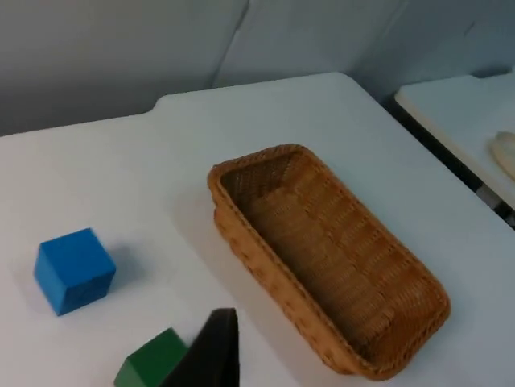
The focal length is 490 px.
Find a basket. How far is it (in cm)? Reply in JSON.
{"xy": [364, 301], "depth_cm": 62.3}
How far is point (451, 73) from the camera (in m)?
1.530
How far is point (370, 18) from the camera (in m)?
1.020
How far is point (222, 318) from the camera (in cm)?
10.7
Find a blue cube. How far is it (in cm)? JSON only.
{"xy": [74, 272], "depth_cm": 44.1}
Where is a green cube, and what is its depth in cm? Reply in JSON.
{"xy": [146, 368], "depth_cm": 40.7}
